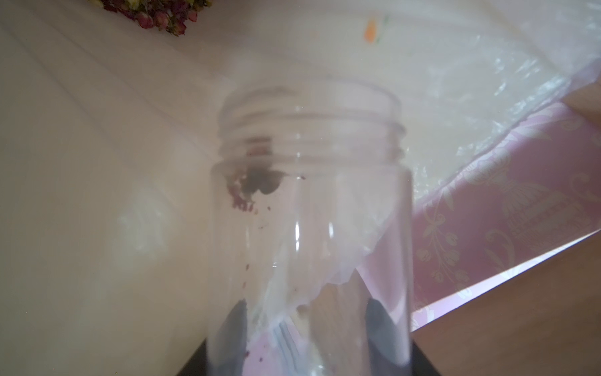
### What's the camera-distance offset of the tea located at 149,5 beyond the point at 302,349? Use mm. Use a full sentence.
Relative to the camera, the tea located at 149,5 is deeper than the point at 302,349 by 105 mm.

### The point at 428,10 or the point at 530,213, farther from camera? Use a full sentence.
Of the pair the point at 428,10 and the point at 530,213, the one farther out is the point at 530,213.

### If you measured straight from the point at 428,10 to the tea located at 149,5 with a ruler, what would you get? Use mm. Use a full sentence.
The distance from the point at 428,10 to the tea located at 149,5 is 199 mm.

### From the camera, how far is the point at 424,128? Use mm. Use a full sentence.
The distance between the lens and the point at 424,128 is 131 mm.

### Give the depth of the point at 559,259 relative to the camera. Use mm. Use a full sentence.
The estimated depth of the point at 559,259 from the camera is 278 mm.

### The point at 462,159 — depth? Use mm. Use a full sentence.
The point at 462,159 is at a depth of 125 mm.

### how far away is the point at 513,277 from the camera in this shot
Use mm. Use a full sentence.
The range from the camera to the point at 513,277 is 314 mm.

